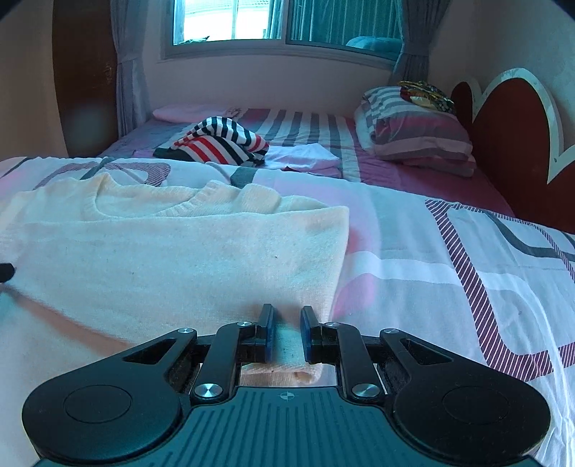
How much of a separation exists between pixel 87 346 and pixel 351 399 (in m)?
0.16

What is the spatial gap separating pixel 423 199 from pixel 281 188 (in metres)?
0.17

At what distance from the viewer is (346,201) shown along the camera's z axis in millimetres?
263

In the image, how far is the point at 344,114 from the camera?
1.57 m

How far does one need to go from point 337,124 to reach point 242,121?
53.1 centimetres

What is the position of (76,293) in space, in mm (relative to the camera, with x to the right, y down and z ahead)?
(-154, 34, 150)

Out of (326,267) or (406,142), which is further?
(406,142)

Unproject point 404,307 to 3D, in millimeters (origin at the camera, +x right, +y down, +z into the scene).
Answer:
(82, 42, 168)

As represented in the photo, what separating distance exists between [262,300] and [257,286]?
0.01 meters

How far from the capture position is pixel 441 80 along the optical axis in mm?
1267

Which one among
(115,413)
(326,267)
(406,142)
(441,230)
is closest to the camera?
(115,413)

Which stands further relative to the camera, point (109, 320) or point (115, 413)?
point (109, 320)

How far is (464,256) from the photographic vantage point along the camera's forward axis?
0.21 m

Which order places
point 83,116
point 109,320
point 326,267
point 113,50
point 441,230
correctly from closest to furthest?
point 109,320
point 326,267
point 441,230
point 113,50
point 83,116

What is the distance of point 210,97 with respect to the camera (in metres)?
1.54

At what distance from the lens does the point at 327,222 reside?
224mm

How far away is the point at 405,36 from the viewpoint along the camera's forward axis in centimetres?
111.1

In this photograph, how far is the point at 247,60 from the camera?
1392 mm

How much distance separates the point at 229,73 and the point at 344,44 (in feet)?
2.68

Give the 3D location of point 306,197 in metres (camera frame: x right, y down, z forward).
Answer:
(0.020, -0.047, 0.251)

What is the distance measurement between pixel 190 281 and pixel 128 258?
60mm

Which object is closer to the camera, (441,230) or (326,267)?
(326,267)

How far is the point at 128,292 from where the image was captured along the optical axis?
15.9cm
